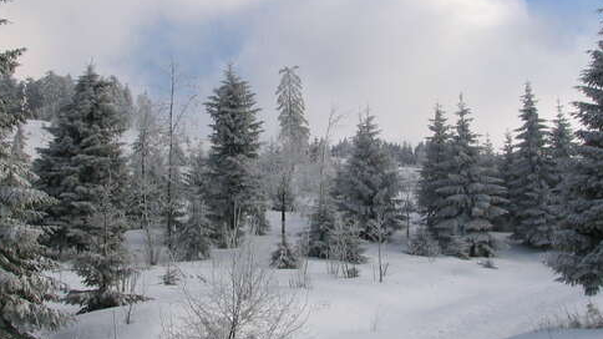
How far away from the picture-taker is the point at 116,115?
938 inches

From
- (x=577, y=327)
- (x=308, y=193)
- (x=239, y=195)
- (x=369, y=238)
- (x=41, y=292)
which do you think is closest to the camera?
(x=41, y=292)

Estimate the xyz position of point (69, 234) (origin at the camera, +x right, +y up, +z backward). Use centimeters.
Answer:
(-963, -271, -1915)

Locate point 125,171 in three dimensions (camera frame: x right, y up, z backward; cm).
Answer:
(-899, -10, -2369)

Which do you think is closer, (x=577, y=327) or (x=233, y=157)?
(x=577, y=327)

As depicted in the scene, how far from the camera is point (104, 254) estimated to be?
11419 mm

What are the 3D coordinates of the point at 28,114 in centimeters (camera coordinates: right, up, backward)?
(-548, 111, -921)

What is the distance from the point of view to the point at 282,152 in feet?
111

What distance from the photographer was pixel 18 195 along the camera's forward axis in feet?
25.0

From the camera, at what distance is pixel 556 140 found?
34.9 metres

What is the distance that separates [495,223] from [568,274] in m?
30.4

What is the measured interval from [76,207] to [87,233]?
24.7 feet

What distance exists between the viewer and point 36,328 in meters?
8.11

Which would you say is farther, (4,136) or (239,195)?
(239,195)

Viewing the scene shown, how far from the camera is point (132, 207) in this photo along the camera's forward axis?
2564 cm

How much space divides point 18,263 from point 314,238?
1971 cm

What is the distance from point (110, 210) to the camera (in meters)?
12.0

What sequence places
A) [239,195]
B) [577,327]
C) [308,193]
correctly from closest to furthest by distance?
[577,327] < [239,195] < [308,193]

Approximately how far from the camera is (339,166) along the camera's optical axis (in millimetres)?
49026

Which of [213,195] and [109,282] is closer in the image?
[109,282]

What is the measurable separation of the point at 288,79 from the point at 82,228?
67.4ft

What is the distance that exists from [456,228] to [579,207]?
22.1m

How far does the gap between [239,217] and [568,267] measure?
2040 centimetres
